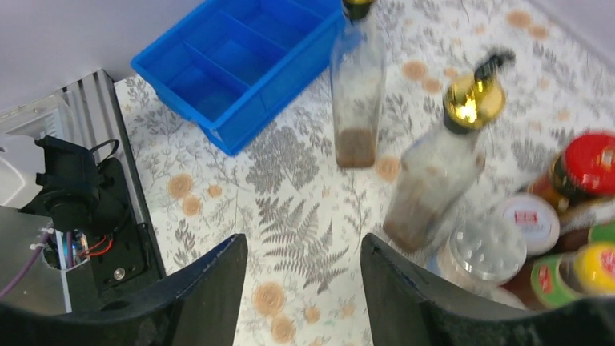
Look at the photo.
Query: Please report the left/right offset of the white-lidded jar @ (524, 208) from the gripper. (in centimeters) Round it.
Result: right by 22 centimeters
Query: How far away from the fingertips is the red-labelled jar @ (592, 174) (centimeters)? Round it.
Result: 30 centimeters
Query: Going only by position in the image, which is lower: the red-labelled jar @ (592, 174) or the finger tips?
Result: the finger tips
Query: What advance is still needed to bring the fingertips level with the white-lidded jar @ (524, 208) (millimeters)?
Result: 130 millimeters
